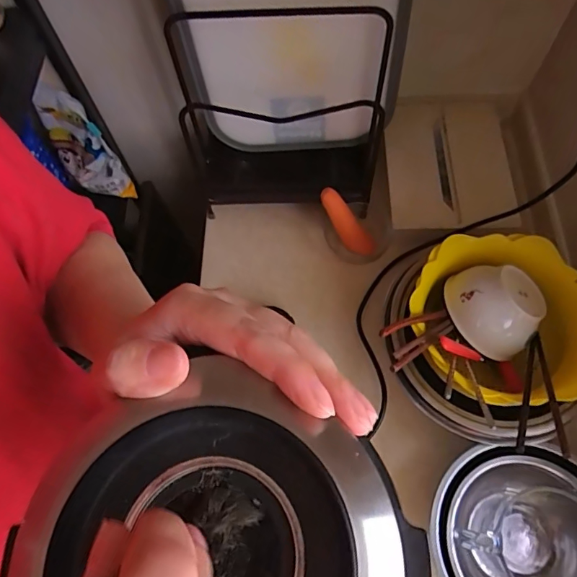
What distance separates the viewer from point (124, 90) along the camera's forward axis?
0.82m

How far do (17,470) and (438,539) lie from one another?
18.43 inches

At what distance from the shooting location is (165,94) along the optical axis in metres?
0.78

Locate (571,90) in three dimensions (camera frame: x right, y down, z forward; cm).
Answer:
(45.6, -31.9, 73.6)

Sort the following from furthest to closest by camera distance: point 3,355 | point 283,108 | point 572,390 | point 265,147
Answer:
point 265,147 > point 283,108 > point 572,390 > point 3,355

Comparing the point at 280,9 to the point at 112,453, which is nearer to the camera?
the point at 112,453

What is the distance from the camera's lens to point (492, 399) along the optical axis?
0.50m

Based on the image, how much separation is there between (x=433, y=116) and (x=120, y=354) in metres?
0.75

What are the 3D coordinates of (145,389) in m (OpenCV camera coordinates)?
(-0.055, 0.038, 0.173)

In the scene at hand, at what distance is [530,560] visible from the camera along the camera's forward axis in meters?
0.55

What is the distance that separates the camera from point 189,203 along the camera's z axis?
1027 mm

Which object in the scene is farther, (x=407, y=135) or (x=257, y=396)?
(x=407, y=135)

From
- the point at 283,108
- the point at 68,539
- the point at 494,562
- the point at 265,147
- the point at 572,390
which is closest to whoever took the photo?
the point at 68,539

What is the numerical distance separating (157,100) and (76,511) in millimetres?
774

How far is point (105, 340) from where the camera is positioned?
0.935ft

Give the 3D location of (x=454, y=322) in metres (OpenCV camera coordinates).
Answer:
(0.206, 0.041, 0.563)

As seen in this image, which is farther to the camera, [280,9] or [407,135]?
[407,135]

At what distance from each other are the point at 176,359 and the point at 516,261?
0.54 m

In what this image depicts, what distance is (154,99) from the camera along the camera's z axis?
31.75 inches

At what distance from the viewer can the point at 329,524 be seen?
0.544 ft

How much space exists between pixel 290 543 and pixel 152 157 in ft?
2.98

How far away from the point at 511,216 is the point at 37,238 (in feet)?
2.05

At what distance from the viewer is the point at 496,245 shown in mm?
589
